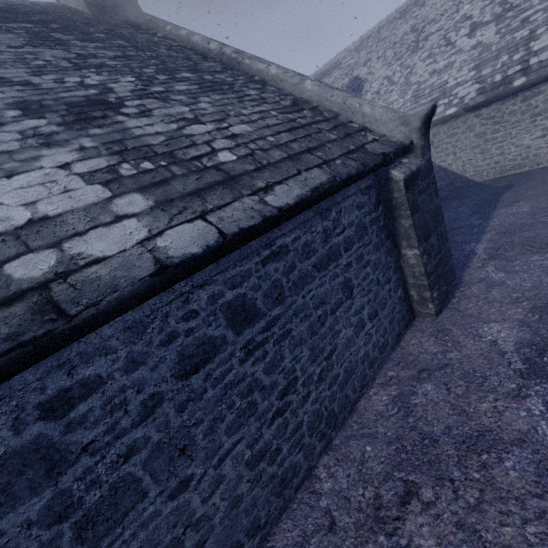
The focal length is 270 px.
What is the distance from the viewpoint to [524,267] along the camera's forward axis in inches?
200

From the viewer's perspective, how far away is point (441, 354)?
157 inches

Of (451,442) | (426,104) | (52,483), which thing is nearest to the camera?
(52,483)

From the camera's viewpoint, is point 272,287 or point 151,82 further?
point 151,82

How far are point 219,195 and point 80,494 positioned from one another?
2519 millimetres

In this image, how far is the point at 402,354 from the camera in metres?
4.31

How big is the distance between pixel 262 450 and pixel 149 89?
512cm

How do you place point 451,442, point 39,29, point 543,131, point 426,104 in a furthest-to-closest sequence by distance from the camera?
point 543,131
point 39,29
point 426,104
point 451,442

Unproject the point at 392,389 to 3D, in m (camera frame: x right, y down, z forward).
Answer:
(1.64, 1.59, 3.79)

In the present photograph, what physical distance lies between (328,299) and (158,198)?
2.21m

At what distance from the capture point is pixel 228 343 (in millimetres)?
2525

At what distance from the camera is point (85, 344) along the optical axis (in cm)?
186

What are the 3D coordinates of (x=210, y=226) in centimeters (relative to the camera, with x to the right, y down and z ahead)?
(-55, -41, 237)

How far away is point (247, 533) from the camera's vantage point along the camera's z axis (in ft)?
8.61

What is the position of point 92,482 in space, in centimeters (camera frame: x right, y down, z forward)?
(-123, 141, 185)

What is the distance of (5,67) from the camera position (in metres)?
3.83

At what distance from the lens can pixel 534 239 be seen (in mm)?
5801

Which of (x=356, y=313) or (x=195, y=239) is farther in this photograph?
(x=356, y=313)

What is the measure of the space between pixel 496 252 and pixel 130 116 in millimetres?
7240

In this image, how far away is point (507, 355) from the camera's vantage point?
357 centimetres

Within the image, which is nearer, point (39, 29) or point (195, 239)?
point (195, 239)

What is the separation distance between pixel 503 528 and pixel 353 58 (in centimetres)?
2168

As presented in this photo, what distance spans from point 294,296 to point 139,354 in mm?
1628
